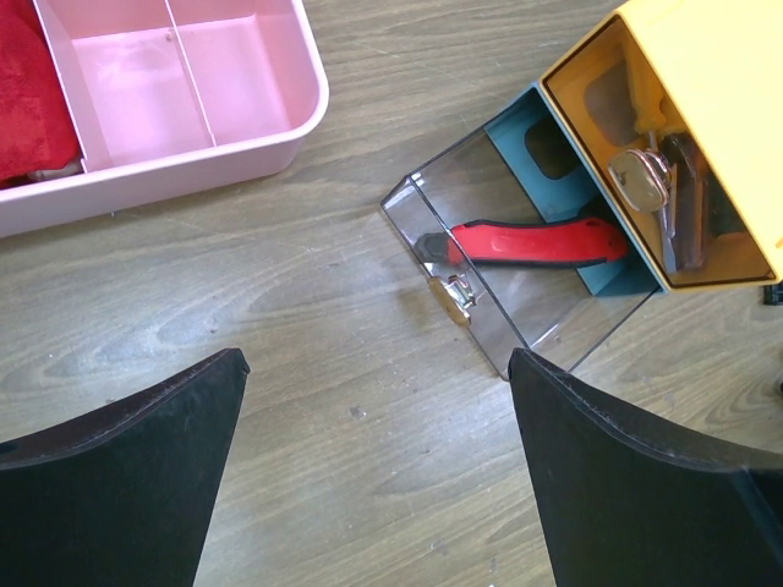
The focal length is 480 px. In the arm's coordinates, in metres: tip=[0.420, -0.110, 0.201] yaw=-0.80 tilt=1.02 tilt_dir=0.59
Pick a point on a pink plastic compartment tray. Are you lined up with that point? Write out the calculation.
Pink plastic compartment tray: pixel (193, 94)
Spot straight below the gripper: (309, 359)
Offset right in the picture ≈ -0.080 m
Offset up in the picture ≈ 0.171 m
Picture right, in the arm's axes = (cos(yaw), sin(yaw)) = (cos(-0.80), sin(-0.80)) = (0.697, -0.717)
Picture up, in the arm's axes = (-sin(yaw), cos(yaw)) = (0.717, 0.697)
Move = offset right * picture right + offset up * picture up = -0.080 * (0.697, -0.717) + 0.171 * (0.717, 0.697) = (0.067, 0.177) m
Target = tip + move = (0.420, -0.110) + (0.067, 0.177) = (0.487, 0.067) m
Length of the move = sqrt(0.067^2 + 0.177^2) = 0.189 m
Lined up (within 0.02 m)? 0.189 >= 0.02, so no
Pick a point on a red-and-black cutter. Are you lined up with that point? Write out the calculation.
Red-and-black cutter: pixel (582, 241)
Spot straight below the gripper: (309, 359)
Offset right in the picture ≈ 0.194 m
Offset up in the picture ≈ 0.086 m
Picture right, in the arm's axes = (cos(yaw), sin(yaw)) = (cos(-0.80), sin(-0.80)) = (0.697, -0.717)
Picture up, in the arm's axes = (-sin(yaw), cos(yaw)) = (0.717, 0.697)
Move = offset right * picture right + offset up * picture up = 0.194 * (0.697, -0.717) + 0.086 * (0.717, 0.697) = (0.197, -0.079) m
Target = tip + move = (0.420, -0.110) + (0.197, -0.079) = (0.617, -0.189) m
Length of the move = sqrt(0.197^2 + (-0.079)^2) = 0.212 m
Lined up (within 0.02 m)? 0.212 >= 0.02, so no
